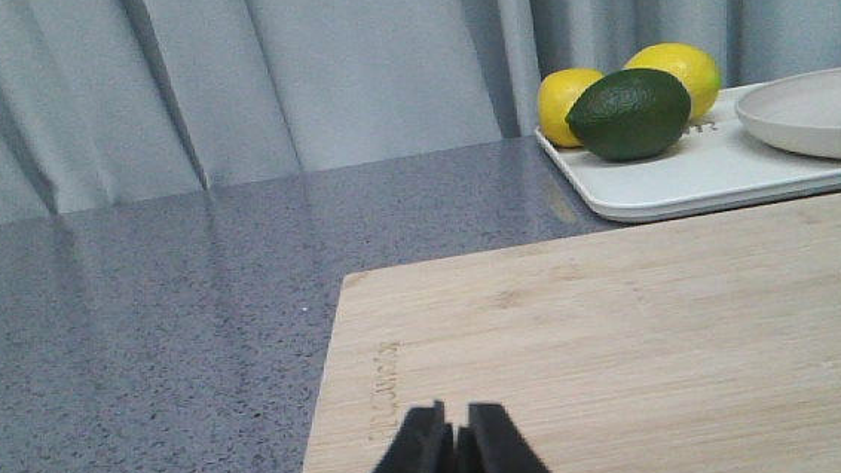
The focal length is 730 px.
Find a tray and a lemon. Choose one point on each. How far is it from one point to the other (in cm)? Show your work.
Tray: pixel (718, 167), depth ~ 49.3 cm
Lemon: pixel (688, 63), depth ~ 57.6 cm
Offset in the image plane ~ 9.5 cm
Depth offset = 57.6 - 49.3 = 8.3 cm
Total distance = sqrt(offset in the image plane**2 + depth offset**2) = sqrt(9.5**2 + 8.3**2) = 12.6 cm
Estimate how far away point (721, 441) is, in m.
0.214
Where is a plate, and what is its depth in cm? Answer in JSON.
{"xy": [820, 113], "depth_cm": 57.4}
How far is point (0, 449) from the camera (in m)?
0.309
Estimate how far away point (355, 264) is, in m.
0.440
